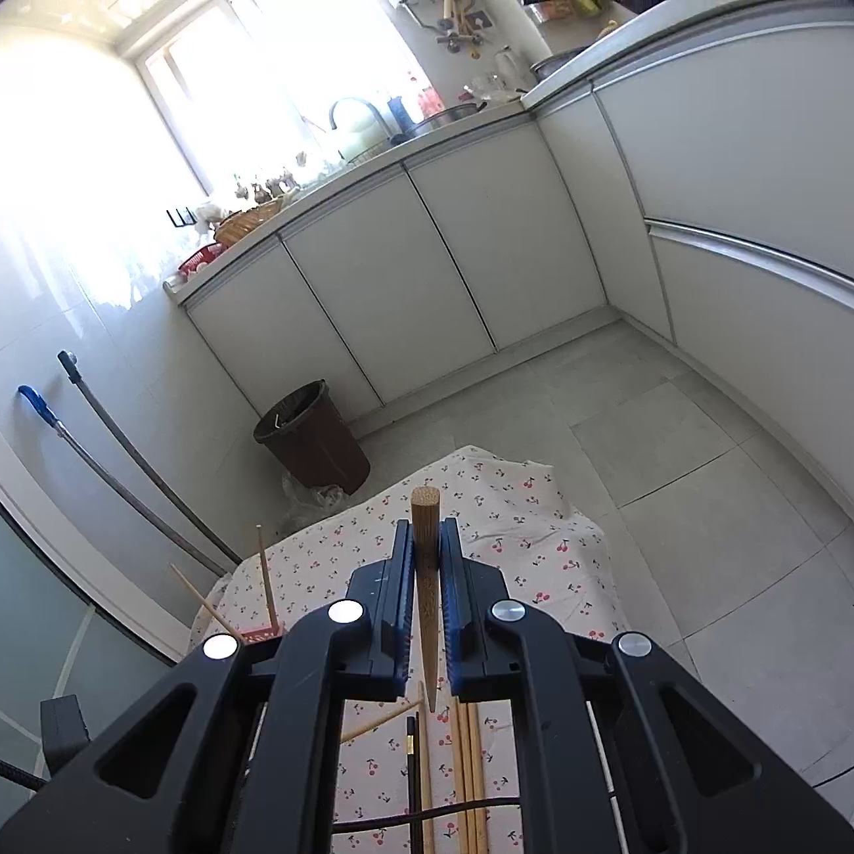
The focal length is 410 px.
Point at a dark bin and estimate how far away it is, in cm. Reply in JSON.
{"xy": [304, 431], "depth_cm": 104.7}
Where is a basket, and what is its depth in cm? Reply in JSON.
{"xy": [238, 223], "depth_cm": 106.7}
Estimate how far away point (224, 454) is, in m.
1.077
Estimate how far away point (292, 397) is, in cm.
123.3
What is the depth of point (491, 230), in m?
1.043
